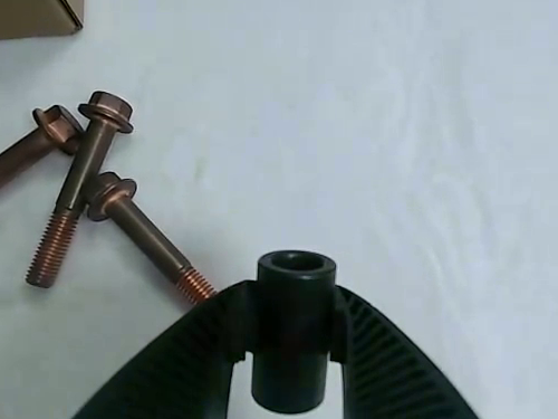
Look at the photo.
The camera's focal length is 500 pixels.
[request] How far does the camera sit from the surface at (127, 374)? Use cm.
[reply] 9.7 cm
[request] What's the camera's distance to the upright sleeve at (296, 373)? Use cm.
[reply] 12.7 cm
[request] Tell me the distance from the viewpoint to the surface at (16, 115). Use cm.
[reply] 21.3 cm
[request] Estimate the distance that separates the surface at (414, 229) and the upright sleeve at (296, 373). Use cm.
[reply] 8.4 cm
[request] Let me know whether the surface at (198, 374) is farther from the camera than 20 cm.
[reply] no
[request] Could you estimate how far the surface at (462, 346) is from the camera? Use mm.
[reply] 175 mm
